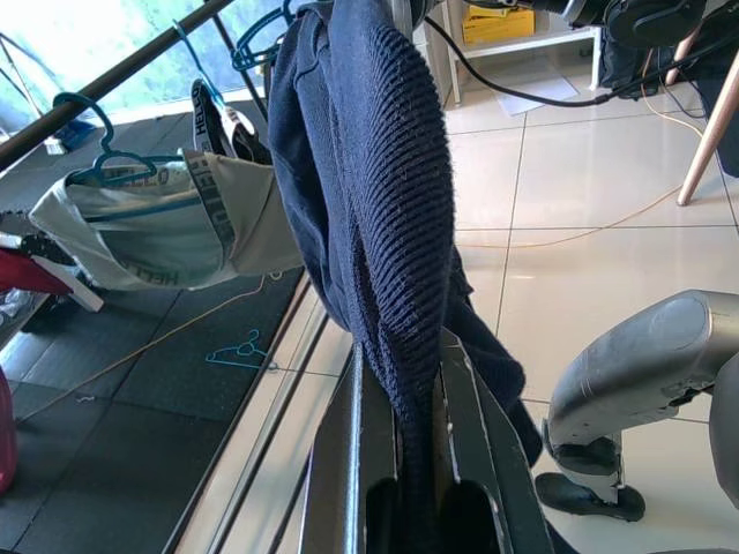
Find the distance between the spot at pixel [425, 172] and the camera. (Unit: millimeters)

approx. 70mm

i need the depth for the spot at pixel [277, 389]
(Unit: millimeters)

approx. 1309mm

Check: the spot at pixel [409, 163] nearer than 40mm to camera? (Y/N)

N

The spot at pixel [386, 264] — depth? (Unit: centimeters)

approx. 7cm

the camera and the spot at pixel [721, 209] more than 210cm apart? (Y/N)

N

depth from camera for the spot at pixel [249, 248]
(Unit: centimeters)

approx. 68cm

